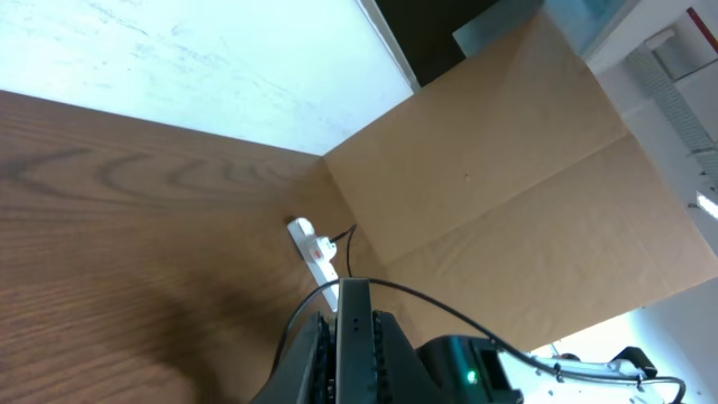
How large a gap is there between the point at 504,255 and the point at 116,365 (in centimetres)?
93.6

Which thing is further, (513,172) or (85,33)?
(513,172)

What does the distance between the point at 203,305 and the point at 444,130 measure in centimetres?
82.5

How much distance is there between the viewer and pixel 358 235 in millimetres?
1109

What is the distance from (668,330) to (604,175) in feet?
7.125

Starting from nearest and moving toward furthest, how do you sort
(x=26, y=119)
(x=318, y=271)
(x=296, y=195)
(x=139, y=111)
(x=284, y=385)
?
1. (x=284, y=385)
2. (x=26, y=119)
3. (x=139, y=111)
4. (x=318, y=271)
5. (x=296, y=195)

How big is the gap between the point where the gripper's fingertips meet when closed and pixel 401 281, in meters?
1.058

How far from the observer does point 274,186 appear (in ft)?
2.656

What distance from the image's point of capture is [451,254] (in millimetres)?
1078

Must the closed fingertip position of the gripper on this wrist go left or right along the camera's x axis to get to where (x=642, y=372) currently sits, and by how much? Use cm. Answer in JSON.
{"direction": "right", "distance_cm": 29.4}

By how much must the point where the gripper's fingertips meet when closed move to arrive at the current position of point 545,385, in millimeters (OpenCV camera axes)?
(168, 133, 232)

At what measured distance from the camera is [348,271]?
0.917 metres

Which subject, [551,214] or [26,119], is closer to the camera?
[26,119]

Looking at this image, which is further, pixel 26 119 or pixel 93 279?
pixel 26 119

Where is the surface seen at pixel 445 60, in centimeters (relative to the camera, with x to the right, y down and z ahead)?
(24.8, -41.9, 107.3)

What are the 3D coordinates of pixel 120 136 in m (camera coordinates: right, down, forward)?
(-0.331, -0.090, 0.496)

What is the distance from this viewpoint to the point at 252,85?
62.2 cm

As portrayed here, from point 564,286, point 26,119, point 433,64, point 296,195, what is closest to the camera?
point 26,119

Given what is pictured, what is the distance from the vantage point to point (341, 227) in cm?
103.7

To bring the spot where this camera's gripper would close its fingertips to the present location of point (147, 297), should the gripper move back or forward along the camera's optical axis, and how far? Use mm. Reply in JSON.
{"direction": "forward", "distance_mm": 309}

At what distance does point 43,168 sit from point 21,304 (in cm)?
15.1

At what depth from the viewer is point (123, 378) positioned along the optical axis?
340 mm

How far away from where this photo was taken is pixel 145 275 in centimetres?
41.8

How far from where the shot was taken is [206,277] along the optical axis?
498 millimetres

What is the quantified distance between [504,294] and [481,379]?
2.556ft

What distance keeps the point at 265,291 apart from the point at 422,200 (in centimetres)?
62.8

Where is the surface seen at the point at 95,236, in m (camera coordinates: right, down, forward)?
(-0.287, 0.037, 0.390)
